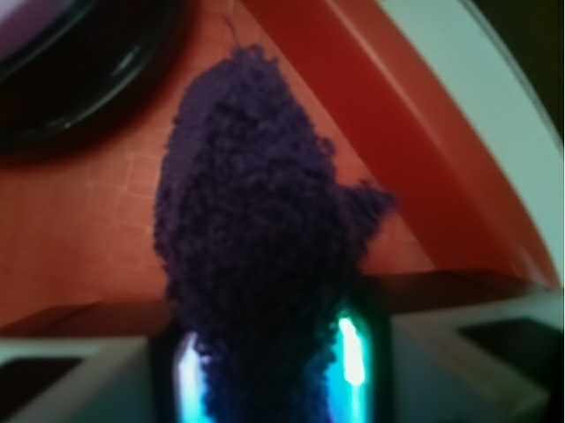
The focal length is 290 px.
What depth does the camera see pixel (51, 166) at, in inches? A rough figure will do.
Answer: Around 3 inches.
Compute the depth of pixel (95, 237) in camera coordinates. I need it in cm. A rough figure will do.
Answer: 7 centimeters from the camera.
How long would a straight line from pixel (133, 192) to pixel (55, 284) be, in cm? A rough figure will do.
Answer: My estimate is 3 centimeters.
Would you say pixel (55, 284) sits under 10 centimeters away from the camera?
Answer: yes
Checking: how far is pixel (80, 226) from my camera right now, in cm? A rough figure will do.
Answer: Somewhere near 7 centimeters.
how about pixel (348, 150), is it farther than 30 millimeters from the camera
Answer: yes
